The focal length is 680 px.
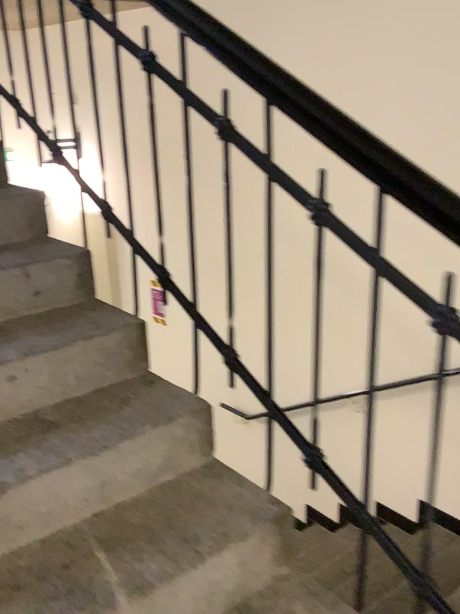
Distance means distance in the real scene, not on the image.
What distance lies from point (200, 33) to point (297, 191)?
1.44ft

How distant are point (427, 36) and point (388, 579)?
2.47 m

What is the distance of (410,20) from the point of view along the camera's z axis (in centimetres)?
318

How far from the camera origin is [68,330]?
186cm

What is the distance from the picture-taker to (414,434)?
3727 mm

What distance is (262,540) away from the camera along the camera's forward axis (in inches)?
60.1

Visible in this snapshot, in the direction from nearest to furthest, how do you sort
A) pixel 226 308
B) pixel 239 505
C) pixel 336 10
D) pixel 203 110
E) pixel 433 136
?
pixel 203 110 → pixel 239 505 → pixel 226 308 → pixel 433 136 → pixel 336 10

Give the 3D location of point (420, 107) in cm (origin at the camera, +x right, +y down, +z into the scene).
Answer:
(91, -95, 324)

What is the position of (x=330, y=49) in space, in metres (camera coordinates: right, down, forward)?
(0.53, -1.36, 3.60)

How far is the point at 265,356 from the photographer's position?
167 centimetres

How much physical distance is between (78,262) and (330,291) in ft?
6.31

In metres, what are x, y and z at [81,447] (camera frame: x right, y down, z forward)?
(-0.34, 0.32, 1.56)

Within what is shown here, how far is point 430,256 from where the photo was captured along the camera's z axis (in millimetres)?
3440

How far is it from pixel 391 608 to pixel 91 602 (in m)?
1.84

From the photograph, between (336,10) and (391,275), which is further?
(336,10)

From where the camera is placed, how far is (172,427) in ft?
5.53

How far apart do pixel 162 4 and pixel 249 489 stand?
116cm

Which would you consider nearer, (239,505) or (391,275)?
(391,275)

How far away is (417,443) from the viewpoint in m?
3.74

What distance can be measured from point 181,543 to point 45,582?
28 centimetres

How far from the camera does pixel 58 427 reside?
5.39ft

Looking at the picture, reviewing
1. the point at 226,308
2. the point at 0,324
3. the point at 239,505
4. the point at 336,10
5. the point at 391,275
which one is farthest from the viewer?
the point at 336,10

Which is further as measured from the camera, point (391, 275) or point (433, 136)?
point (433, 136)
